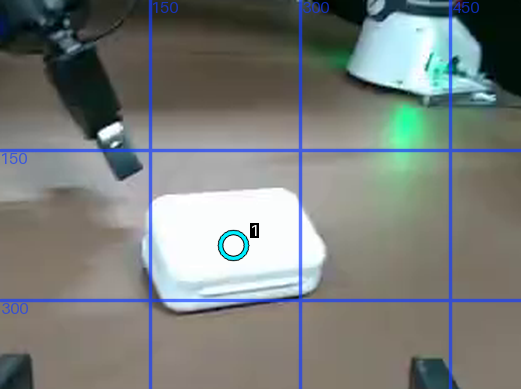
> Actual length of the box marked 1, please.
About 12.0 cm
